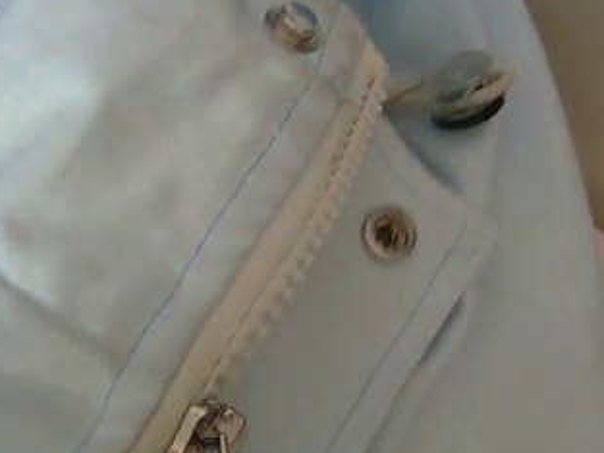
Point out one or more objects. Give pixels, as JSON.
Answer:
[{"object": "cord toggle", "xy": [462, 85]}]

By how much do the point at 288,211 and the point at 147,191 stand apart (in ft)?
0.076

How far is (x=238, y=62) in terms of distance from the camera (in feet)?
0.407

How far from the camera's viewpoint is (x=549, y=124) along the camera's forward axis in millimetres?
203

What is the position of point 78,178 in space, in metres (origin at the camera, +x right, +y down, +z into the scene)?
(-0.036, -0.008, 0.120)

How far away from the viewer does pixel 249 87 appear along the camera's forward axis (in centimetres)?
12.5

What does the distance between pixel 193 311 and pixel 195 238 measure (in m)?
0.012

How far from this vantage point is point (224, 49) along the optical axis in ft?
0.405

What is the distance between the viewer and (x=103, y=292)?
0.115 metres

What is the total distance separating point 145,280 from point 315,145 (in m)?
0.037

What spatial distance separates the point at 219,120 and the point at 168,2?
0.067 feet

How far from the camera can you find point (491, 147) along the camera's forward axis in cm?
19.6

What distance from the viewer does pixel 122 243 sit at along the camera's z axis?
11.7cm

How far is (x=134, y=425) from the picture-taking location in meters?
0.104

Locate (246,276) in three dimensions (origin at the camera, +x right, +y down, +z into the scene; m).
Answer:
(-0.009, 0.008, 0.117)
